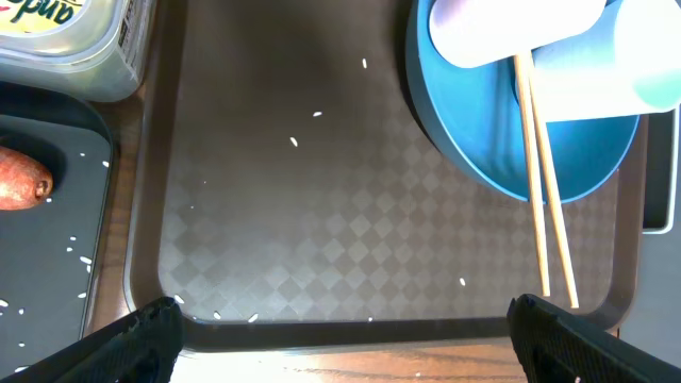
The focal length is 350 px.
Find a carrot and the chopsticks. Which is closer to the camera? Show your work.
Carrot: pixel (21, 178), depth ≈ 15.2 cm
Chopsticks: pixel (537, 192), depth ≈ 21.7 cm
Comparison: 15.2 < 21.7
Closer to the camera: carrot
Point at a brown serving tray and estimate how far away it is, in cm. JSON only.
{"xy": [318, 192], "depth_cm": 22.5}
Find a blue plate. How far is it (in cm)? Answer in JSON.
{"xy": [500, 149], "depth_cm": 27.3}
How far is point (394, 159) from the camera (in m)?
0.24
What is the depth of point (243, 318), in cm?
20.8
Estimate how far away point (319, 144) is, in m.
0.23
